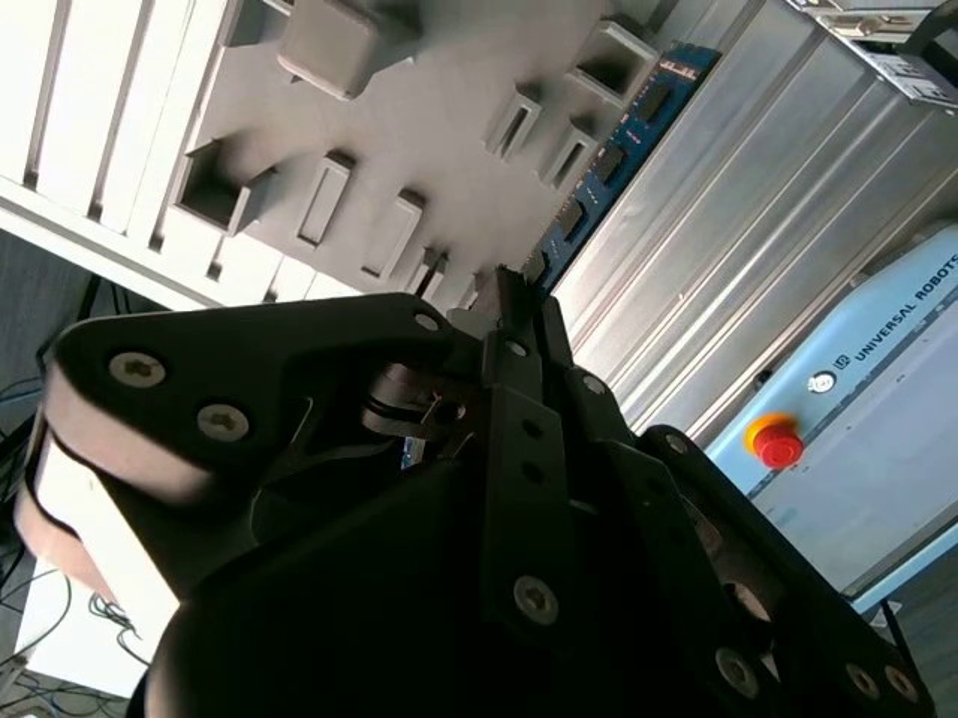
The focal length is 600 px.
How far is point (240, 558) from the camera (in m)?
0.06
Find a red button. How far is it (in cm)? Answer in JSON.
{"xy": [780, 448], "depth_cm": 38.7}
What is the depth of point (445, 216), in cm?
36.4
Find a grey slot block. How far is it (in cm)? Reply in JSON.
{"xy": [327, 190], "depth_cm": 34.9}
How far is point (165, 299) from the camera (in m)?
0.40
